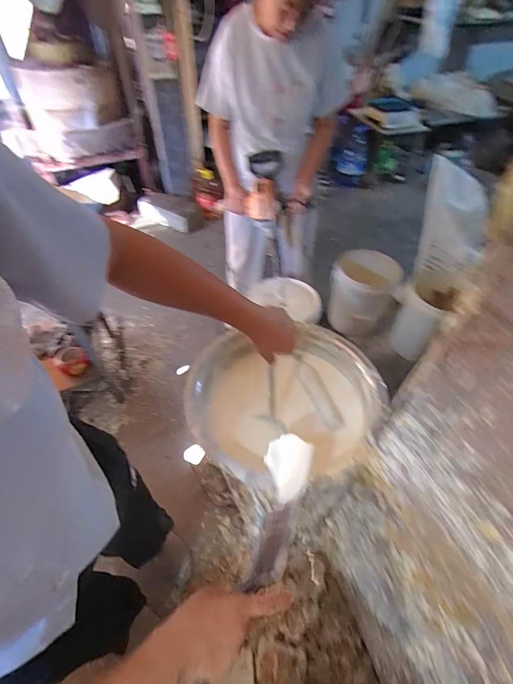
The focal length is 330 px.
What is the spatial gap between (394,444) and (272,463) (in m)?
0.203

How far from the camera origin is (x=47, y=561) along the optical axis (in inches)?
11.14

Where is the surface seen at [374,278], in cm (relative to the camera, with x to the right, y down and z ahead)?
(58.3, -31.3, 164.5)

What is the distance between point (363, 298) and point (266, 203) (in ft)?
2.080

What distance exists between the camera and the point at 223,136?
1147 mm

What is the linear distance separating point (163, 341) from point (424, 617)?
1.450 m

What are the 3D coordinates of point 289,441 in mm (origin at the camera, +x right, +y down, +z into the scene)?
(56, 170, 570)

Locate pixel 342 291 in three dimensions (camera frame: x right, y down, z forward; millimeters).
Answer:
(403, -236, 1556)

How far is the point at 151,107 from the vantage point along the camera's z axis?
2.002 m

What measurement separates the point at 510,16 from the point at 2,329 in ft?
8.474

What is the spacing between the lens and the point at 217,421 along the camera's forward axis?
76.0cm

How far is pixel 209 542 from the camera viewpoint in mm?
1147

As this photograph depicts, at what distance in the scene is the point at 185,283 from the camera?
45.1 centimetres

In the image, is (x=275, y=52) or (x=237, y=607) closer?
(x=237, y=607)

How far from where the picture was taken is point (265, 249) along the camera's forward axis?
1366 mm

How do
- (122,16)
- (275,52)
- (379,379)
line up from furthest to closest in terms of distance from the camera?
(122,16) → (275,52) → (379,379)

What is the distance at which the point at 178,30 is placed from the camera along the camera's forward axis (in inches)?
66.05

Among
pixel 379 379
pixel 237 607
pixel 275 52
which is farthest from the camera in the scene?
pixel 275 52

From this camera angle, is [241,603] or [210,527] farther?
[210,527]

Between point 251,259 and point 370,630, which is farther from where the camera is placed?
point 251,259

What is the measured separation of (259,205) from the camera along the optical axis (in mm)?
1203

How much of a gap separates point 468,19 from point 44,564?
2553 millimetres

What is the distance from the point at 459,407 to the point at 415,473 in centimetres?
15.5
